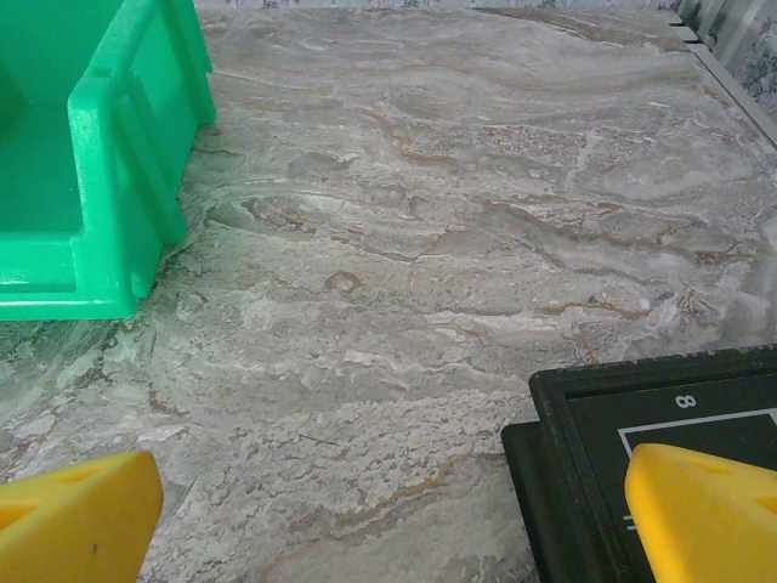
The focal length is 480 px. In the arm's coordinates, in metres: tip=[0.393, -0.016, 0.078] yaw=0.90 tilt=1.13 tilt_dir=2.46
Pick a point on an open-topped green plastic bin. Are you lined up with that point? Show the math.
Open-topped green plastic bin: at (106, 100)
Where the gripper would land, going straight down: (393, 541)
Offset right in the picture ≈ -0.085 m
Offset up in the picture ≈ 0.105 m
Picture right, in the arm's axes = (cos(yaw), sin(yaw)) = (cos(0.90), sin(0.90)) = (0.622, 0.783)
Picture up, in the arm's axes = (-sin(yaw), cos(yaw)) = (-0.783, 0.622)
Move = offset right · picture right + offset up · picture up = -0.085 · (0.622, 0.783) + 0.105 · (-0.783, 0.622) = (-0.135, -0.001) m
New position = tip + move = (0.393, -0.016) + (-0.135, -0.001) = (0.258, -0.017) m
Length of the move = √((-0.135)² + (-0.001)²) = 0.135 m
Lined up (within 0.02 m)? 0.135 ≥ 0.02, so no
